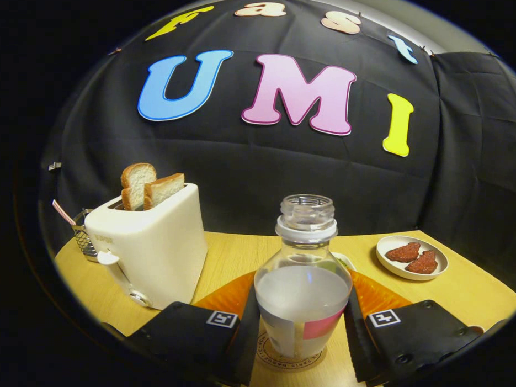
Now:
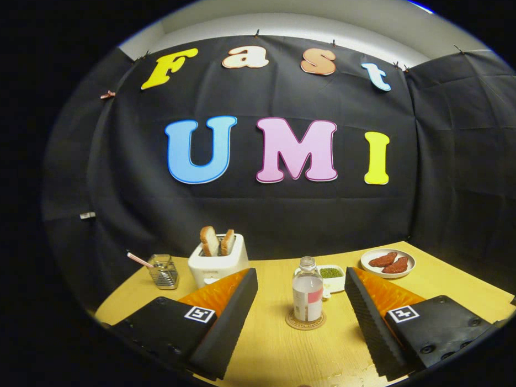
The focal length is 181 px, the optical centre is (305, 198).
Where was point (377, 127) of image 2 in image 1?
[402, 92]
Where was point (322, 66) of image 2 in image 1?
[345, 25]
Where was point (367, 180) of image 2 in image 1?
[385, 146]
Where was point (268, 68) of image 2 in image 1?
[284, 17]
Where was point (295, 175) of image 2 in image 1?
[295, 120]
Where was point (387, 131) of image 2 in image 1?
[412, 100]
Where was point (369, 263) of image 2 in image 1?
[387, 254]
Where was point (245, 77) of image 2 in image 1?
[256, 23]
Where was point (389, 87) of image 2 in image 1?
[416, 61]
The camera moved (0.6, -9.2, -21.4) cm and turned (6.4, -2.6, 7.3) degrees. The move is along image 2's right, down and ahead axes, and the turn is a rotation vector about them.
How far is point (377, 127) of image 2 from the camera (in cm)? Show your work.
In image 1: (402, 92)
Lens distortion: too large to triangulate
Depth ≈ 84.0 cm
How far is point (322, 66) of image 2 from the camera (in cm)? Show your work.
In image 1: (345, 25)
Lens distortion: too large to triangulate
Depth ≈ 72.7 cm
